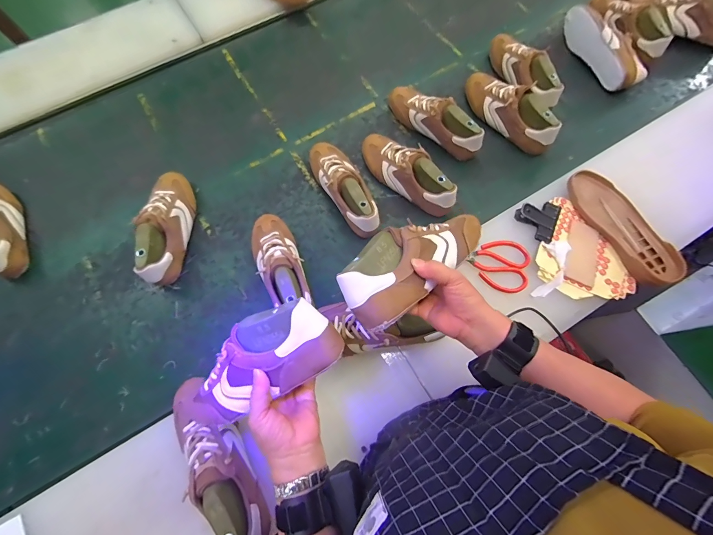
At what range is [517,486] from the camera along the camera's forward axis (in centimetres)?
21.5

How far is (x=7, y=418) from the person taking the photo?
59.8 cm

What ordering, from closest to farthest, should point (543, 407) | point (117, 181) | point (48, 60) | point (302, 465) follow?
point (543, 407) → point (302, 465) → point (117, 181) → point (48, 60)

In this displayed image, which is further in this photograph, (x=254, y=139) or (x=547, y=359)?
(x=254, y=139)

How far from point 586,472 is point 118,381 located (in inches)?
28.90

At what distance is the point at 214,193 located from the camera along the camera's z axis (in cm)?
75.9

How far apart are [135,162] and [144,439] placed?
2.065 ft

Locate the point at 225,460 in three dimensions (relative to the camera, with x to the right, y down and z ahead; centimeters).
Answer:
(-18.4, 27.1, 45.0)

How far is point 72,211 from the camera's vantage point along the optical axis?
755 mm

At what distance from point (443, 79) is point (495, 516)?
3.137ft

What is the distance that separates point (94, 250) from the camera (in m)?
0.714

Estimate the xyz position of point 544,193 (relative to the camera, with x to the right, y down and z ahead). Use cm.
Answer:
(38.5, -15.2, 65.7)

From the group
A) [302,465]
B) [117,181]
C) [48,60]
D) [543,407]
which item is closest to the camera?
[543,407]

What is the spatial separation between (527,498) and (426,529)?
69mm

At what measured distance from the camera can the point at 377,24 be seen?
0.966 metres

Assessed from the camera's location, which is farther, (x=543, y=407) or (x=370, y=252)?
(x=370, y=252)

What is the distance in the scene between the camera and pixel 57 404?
1.980 ft

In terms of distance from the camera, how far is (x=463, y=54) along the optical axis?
0.919 metres

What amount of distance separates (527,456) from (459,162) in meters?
0.700

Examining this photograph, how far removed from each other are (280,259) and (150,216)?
0.286 meters

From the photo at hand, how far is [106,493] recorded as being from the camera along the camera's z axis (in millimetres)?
511

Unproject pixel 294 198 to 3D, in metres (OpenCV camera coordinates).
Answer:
(-0.146, -0.161, 0.752)

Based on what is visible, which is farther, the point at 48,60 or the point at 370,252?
the point at 48,60
